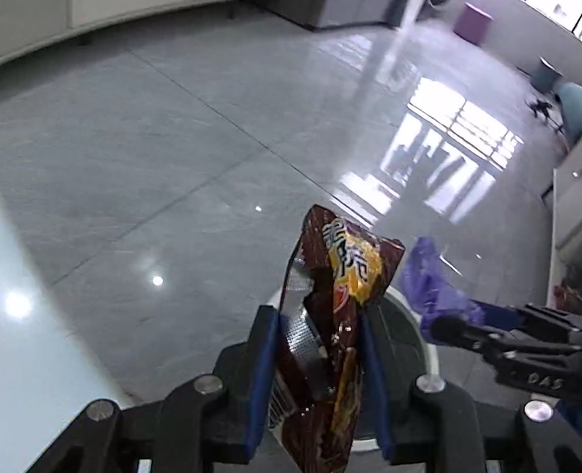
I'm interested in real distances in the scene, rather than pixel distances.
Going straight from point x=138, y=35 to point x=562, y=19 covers 3820 mm.
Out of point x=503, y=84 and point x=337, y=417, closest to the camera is point x=337, y=417.
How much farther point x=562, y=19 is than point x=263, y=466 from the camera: 1867 mm.
